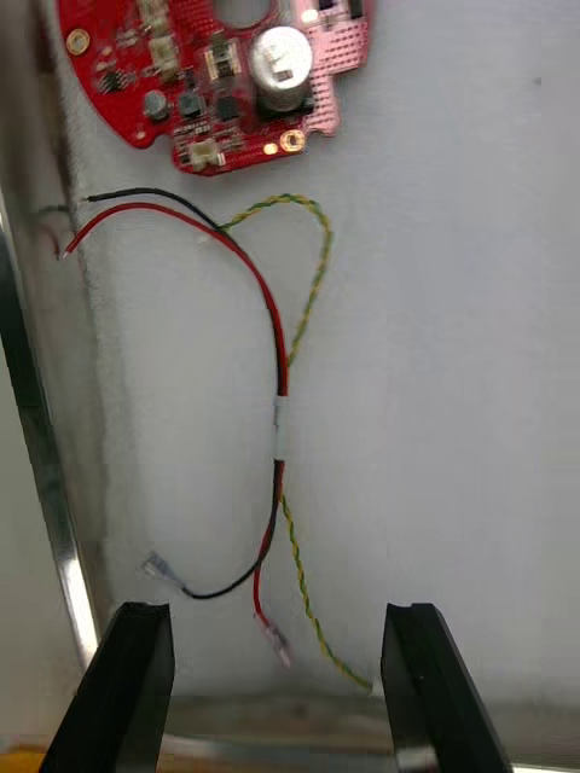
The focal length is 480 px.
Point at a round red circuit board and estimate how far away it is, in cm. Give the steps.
Location: (120, 57)
Edges: (83, 87), (332, 87)
Apparent span = 332 - 83 = 249 px
Physical span ≈ 7.5 cm
Distance = focal length · physical span / apparent span = 480 · 7.5 / 249 = 14.5 cm
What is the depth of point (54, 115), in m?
0.158
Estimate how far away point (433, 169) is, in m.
0.143
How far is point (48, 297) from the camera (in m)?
0.163
